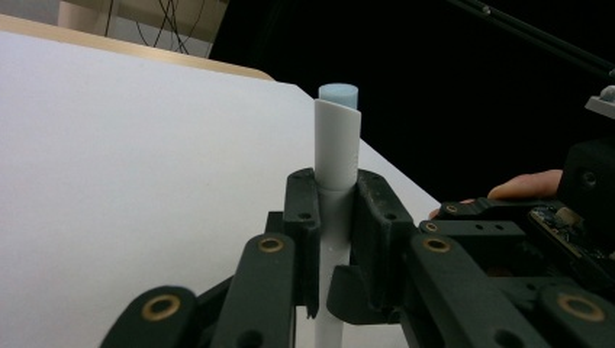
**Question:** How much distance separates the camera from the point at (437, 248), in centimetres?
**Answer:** It's 7.2 cm away.

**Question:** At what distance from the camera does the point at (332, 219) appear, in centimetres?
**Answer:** 10.5 cm or so.

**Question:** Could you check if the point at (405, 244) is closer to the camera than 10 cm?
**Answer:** Yes

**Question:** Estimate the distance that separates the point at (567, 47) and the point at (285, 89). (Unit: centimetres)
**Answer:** Close to 76.4 cm.

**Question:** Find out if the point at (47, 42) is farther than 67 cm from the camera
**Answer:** No

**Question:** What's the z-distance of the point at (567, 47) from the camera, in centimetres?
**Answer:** Looks like 80.4 cm.

